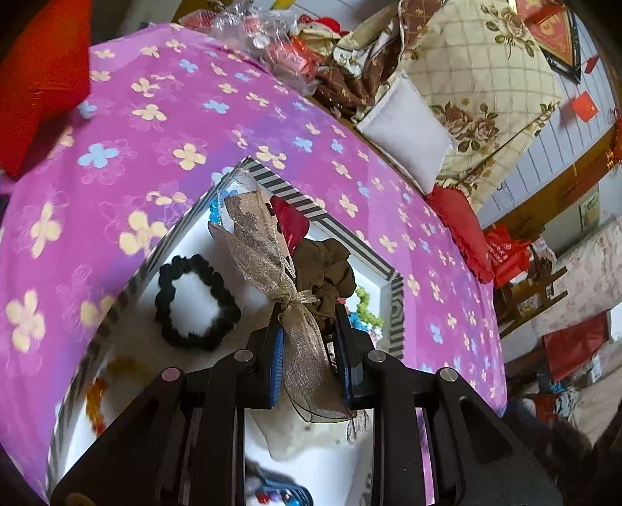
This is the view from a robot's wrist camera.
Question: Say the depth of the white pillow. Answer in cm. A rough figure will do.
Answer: The depth is 76 centimetres.

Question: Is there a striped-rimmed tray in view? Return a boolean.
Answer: True

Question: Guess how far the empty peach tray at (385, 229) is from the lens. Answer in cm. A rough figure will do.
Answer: I can't see the empty peach tray here.

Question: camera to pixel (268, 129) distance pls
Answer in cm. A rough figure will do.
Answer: Its depth is about 33 centimetres.

